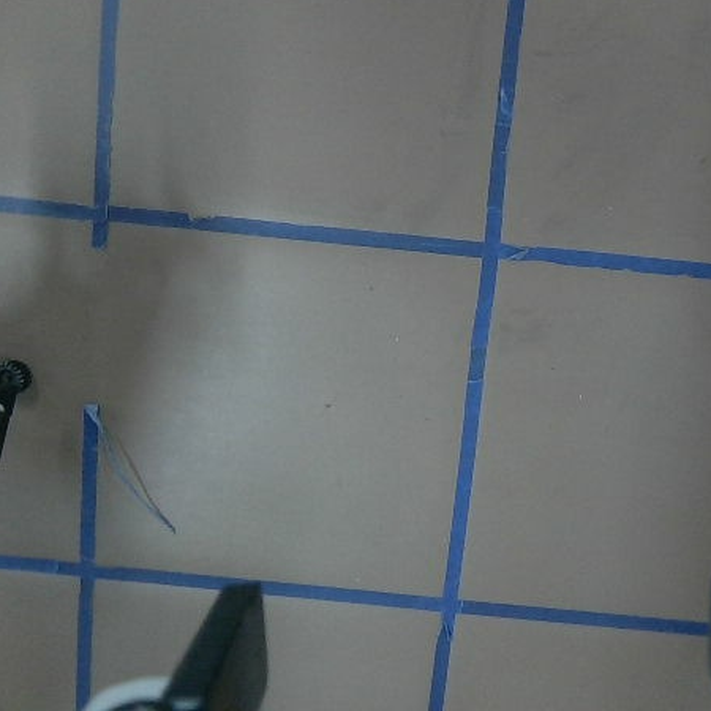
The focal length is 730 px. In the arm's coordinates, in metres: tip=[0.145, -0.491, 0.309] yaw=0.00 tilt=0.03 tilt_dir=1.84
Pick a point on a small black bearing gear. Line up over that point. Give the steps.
Small black bearing gear: pixel (8, 372)
Spot straight below the gripper: (452, 382)
Error right in the picture ≈ -0.283 m
Error up in the picture ≈ 0.015 m
Picture right, in the arm's axes = (cos(yaw), sin(yaw)) = (cos(0.00), sin(0.00)) = (1.000, 0.000)
Picture up, in the arm's axes = (-sin(yaw), cos(yaw)) = (0.000, 1.000)
Move = error right · picture right + error up · picture up = -0.283 · (1.000, 0.000) + 0.015 · (0.000, 1.000) = (-0.283, 0.015) m
Target = tip + move = (0.145, -0.491) + (-0.283, 0.015) = (-0.138, -0.476) m
Length of the move = √((-0.283)² + 0.015²) = 0.283 m
Lined up before the move (within 0.02 m)? 0.283 ≥ 0.02, so no
